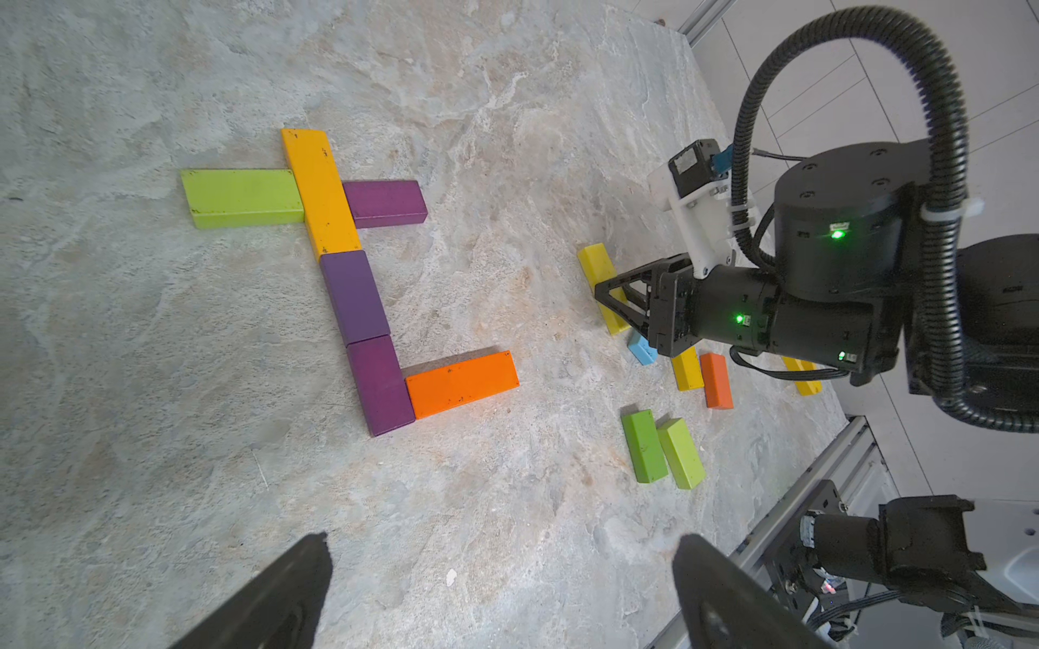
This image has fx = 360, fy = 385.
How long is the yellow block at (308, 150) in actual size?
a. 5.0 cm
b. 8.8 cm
b
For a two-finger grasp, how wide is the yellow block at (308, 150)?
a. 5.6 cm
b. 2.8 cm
b
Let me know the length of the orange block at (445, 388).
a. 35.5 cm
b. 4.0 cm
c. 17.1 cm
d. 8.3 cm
d
